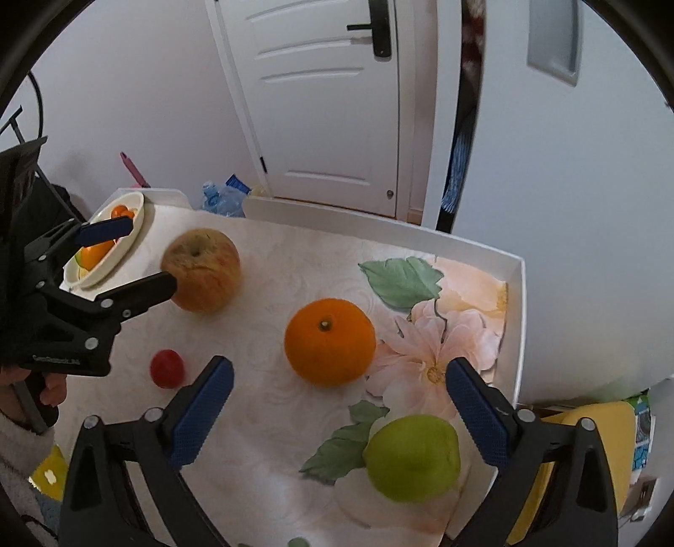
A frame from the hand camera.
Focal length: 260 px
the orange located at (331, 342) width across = 5.3 centimetres
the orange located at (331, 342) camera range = 13.6 centimetres
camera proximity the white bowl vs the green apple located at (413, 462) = the green apple
